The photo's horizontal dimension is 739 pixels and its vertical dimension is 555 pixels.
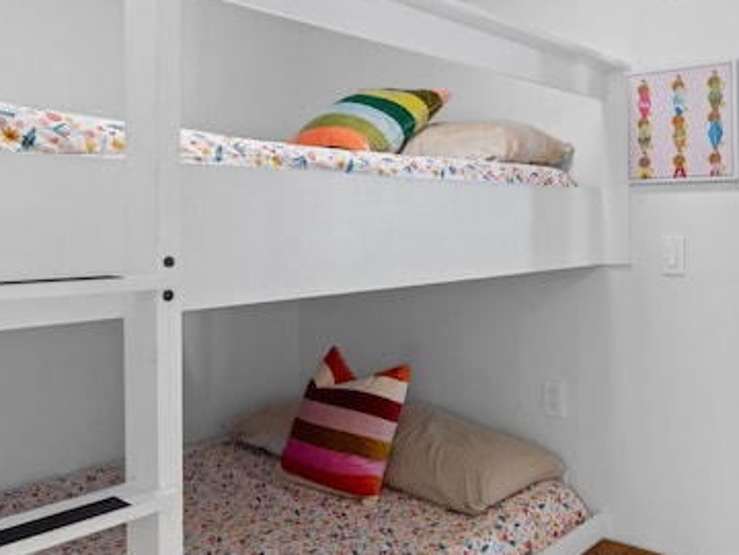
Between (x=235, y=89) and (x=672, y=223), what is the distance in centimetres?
186

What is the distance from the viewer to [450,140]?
224 cm

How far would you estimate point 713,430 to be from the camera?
224 cm

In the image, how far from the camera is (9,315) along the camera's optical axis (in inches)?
47.4

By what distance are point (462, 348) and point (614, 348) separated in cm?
63

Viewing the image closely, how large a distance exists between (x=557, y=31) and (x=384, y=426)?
4.67 ft

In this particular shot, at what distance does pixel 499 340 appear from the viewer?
2.79 m

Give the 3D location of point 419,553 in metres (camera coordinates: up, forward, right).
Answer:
(-0.71, 2.04, 0.13)

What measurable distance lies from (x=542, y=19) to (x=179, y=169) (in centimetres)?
175

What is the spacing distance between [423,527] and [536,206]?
96cm

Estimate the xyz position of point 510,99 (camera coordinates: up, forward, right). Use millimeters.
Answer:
(628, 2710, 499)

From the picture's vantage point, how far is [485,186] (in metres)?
1.95

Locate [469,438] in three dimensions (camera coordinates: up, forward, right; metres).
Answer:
(-0.53, 2.56, 0.33)

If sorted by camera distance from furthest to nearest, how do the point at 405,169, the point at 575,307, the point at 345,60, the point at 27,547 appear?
the point at 345,60 → the point at 575,307 → the point at 405,169 → the point at 27,547

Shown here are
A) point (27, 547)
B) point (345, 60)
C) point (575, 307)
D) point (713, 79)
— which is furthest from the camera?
point (345, 60)

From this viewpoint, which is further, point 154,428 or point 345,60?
point 345,60

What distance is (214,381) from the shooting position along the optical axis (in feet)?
10.8

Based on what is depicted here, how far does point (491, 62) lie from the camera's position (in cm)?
192

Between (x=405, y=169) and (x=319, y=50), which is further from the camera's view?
(x=319, y=50)

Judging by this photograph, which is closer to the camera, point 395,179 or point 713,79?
point 395,179

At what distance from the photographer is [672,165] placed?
2272 mm

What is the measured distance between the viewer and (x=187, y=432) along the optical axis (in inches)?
126

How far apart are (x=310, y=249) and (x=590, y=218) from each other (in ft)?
3.78
